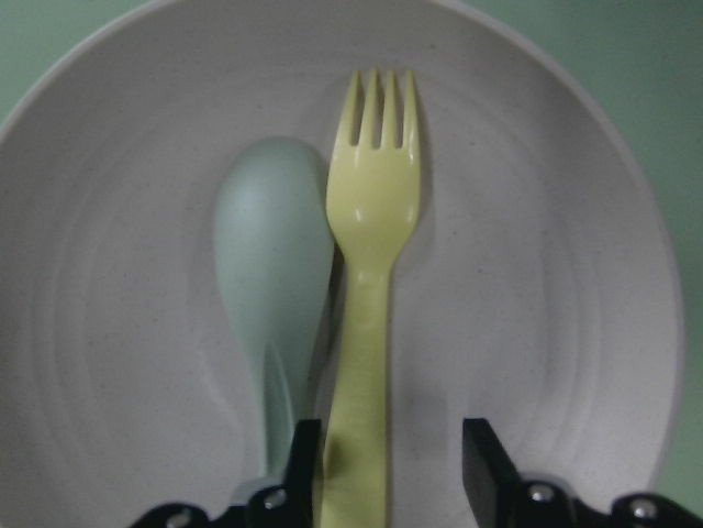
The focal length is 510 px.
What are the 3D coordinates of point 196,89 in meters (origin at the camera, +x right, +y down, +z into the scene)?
(-0.044, -0.049, 0.142)

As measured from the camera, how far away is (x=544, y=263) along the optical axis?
154mm

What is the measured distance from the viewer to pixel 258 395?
153mm

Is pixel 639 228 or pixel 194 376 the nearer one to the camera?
pixel 639 228

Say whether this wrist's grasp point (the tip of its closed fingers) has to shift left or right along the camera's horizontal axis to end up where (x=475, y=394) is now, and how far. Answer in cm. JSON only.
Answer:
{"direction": "right", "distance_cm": 2.6}

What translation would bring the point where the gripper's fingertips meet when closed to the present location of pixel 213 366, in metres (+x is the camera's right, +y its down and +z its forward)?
(-0.056, -0.026, 0.000)

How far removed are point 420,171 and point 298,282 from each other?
47 millimetres

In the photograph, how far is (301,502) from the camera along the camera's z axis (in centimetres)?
11.4

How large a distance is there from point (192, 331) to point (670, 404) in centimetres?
13.7

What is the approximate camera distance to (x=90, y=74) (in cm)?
12.9

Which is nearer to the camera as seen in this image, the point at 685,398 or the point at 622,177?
the point at 622,177

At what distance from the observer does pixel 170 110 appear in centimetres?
14.4

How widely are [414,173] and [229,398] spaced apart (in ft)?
0.296

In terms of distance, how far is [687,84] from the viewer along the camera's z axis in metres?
0.155

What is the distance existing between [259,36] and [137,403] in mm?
115

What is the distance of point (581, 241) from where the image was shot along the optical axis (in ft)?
0.483

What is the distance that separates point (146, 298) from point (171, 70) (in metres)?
0.067

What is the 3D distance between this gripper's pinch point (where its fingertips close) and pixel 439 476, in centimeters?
1.9

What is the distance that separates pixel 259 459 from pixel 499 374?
8.0 cm

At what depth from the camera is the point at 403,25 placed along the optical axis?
0.439 ft

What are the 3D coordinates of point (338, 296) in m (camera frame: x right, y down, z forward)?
(-0.004, 0.009, 0.156)

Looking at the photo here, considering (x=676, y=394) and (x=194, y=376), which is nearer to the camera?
(x=676, y=394)

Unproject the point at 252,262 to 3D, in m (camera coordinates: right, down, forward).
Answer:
(-0.028, -0.001, 0.141)

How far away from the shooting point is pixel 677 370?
0.437 ft
